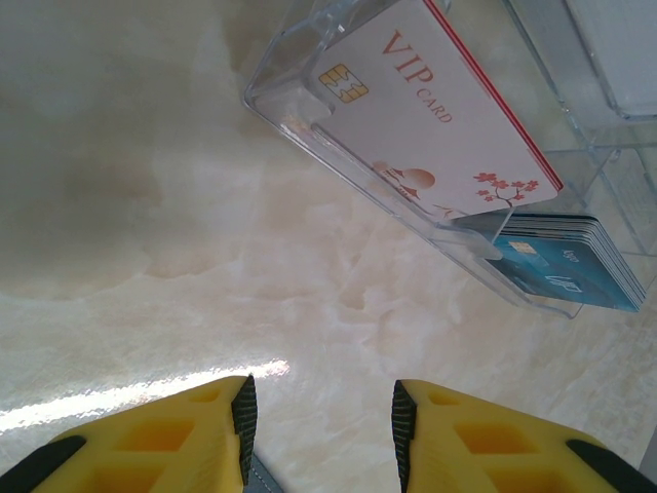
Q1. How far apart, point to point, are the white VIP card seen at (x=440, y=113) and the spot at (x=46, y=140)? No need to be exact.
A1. ~10 cm

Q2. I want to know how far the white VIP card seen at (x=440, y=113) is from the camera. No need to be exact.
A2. ~11 cm

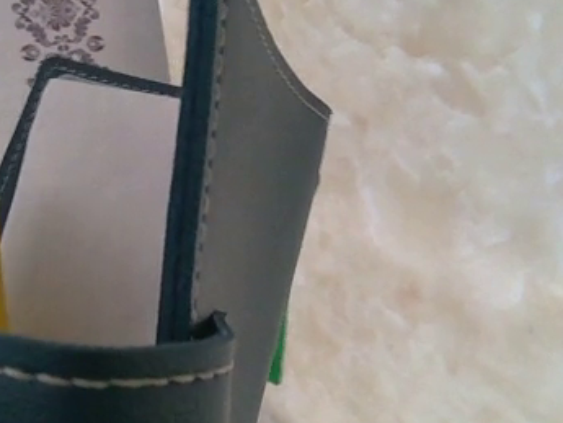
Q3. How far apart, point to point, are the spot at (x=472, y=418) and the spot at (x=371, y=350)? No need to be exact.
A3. ~7 cm

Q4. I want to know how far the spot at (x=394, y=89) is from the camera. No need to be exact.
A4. ~29 cm

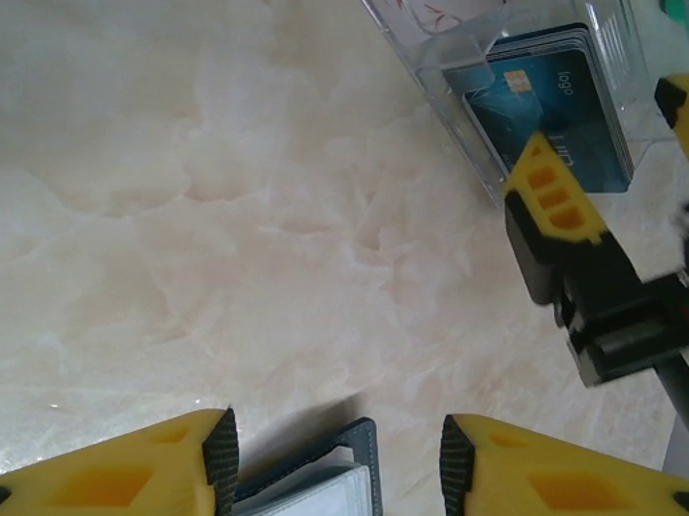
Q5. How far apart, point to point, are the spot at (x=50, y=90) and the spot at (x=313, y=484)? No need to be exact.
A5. ~15 cm

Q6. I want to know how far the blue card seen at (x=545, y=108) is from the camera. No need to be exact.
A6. ~21 cm

